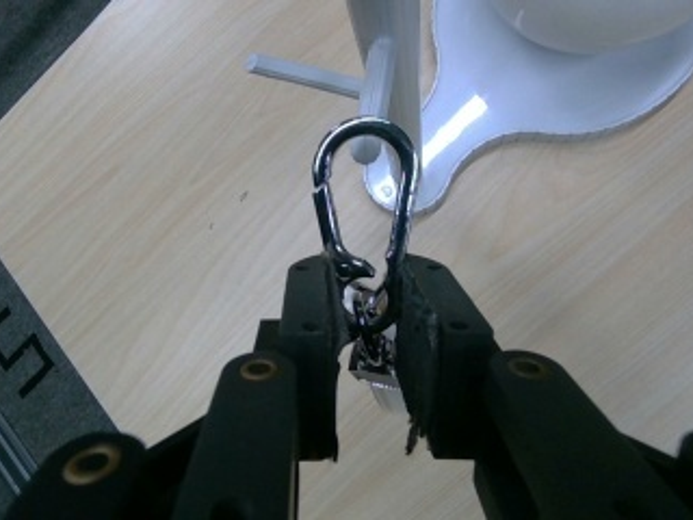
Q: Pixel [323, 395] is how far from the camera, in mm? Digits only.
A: 75
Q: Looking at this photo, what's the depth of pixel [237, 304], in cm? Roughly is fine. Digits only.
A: 34
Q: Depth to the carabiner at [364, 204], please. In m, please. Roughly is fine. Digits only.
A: 0.33
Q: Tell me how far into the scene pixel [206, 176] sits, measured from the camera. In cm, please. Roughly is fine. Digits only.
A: 35
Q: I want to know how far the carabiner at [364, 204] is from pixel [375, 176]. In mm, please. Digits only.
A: 22
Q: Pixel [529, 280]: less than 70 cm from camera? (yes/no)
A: yes
